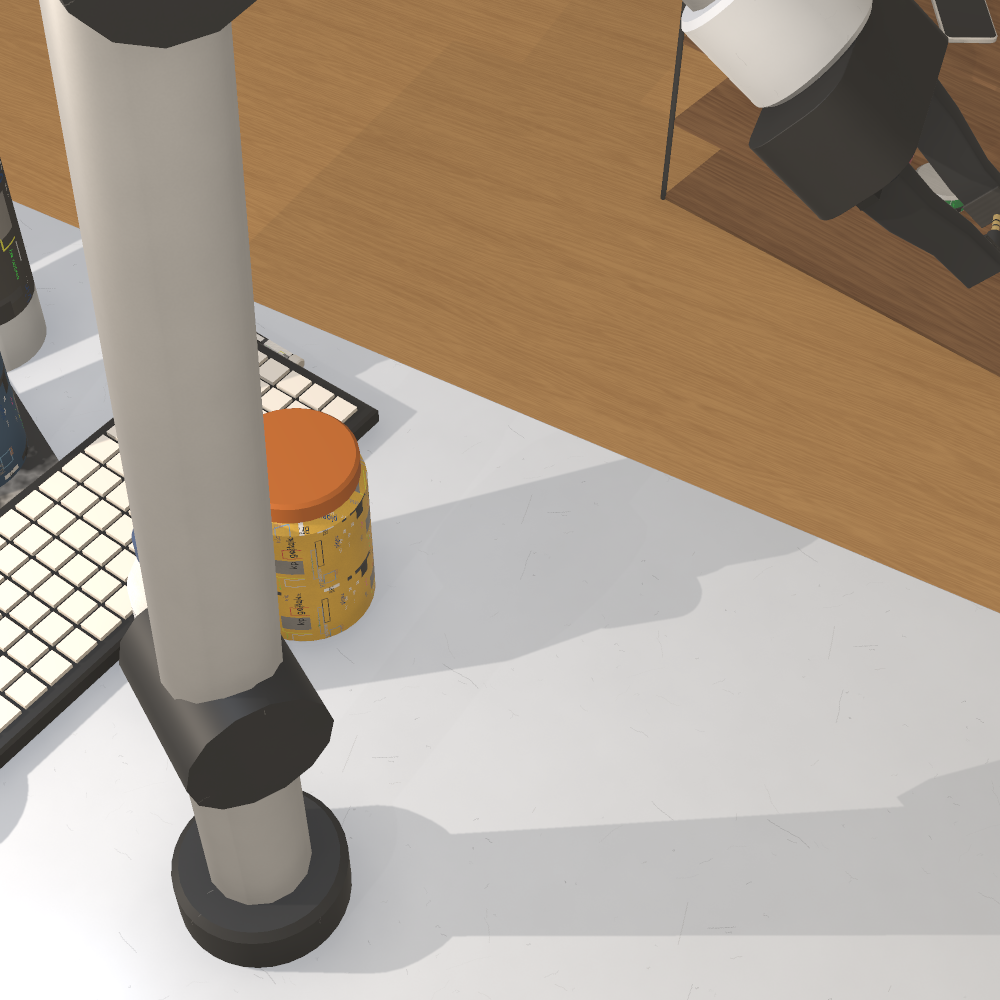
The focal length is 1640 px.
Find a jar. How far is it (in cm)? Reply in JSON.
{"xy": [318, 523], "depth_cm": 86.6}
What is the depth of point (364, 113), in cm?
268.3
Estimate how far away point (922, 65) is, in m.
0.741
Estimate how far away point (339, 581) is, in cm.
90.6
